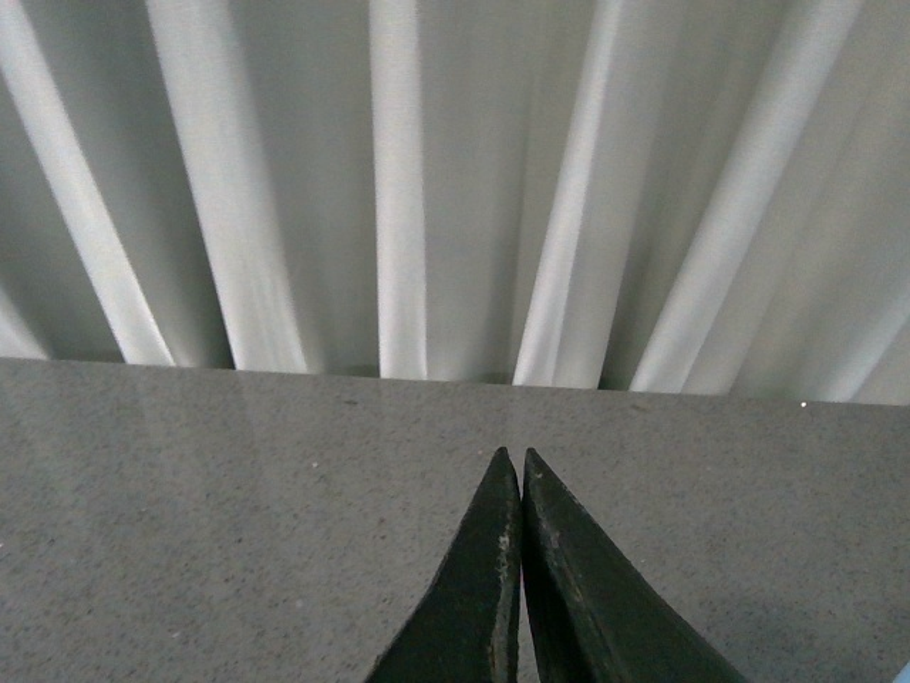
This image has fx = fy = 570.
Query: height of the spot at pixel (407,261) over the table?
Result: 141 millimetres
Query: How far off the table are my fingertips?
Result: 270 millimetres
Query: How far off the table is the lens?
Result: 344 millimetres
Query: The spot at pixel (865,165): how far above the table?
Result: 228 millimetres
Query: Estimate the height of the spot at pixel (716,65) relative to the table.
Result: 293 millimetres
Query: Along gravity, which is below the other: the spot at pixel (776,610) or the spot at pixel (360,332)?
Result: The spot at pixel (776,610)
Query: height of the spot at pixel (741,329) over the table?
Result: 80 millimetres
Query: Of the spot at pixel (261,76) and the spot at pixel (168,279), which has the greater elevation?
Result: The spot at pixel (261,76)
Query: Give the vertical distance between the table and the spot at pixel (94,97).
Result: 264 millimetres
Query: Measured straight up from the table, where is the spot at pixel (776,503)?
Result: 0 millimetres
